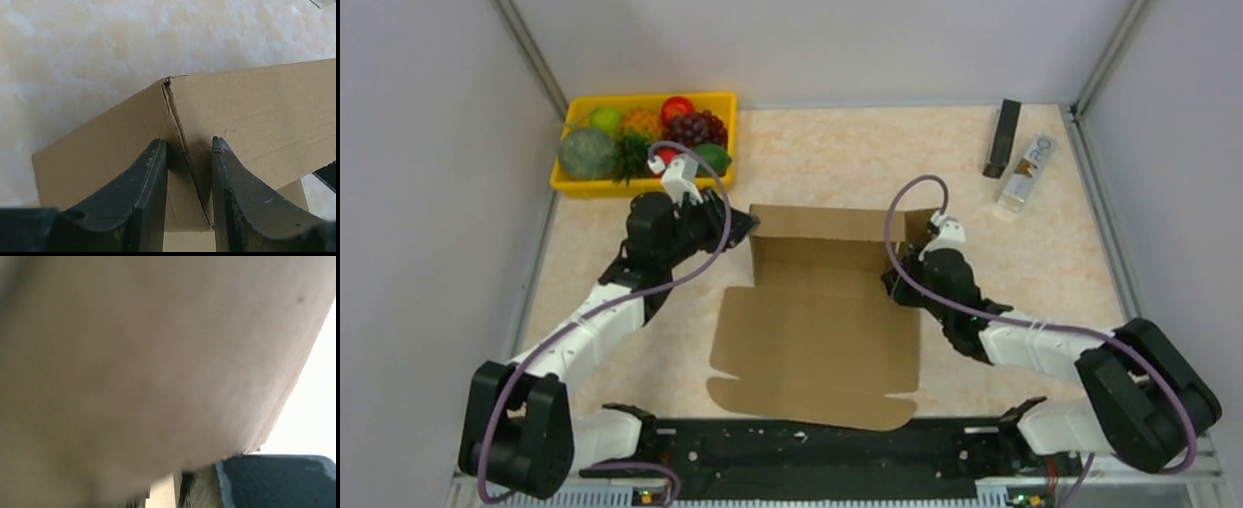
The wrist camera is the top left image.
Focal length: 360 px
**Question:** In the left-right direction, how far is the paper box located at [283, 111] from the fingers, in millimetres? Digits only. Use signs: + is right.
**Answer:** +49

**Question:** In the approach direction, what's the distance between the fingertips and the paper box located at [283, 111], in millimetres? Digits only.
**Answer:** 35

